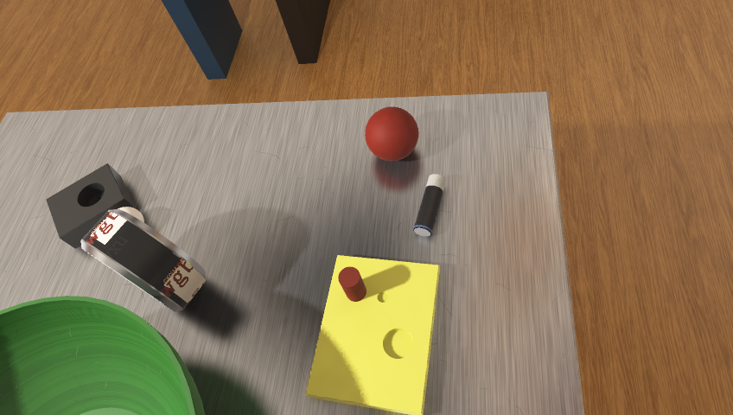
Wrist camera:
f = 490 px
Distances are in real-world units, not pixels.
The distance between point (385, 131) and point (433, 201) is 66 mm.
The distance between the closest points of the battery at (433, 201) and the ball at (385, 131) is 26 mm.
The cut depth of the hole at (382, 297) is 3 mm.
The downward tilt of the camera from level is 57°.
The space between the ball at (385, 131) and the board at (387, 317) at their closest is 87 mm.
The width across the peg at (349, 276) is 15 mm.
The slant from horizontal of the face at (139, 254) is 34°.
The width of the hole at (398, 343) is 21 mm.
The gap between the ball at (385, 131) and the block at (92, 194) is 213 mm.
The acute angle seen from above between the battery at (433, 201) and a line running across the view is 72°.
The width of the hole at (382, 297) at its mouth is 8 mm.
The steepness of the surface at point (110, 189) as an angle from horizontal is 0°.
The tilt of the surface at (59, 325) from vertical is 24°.
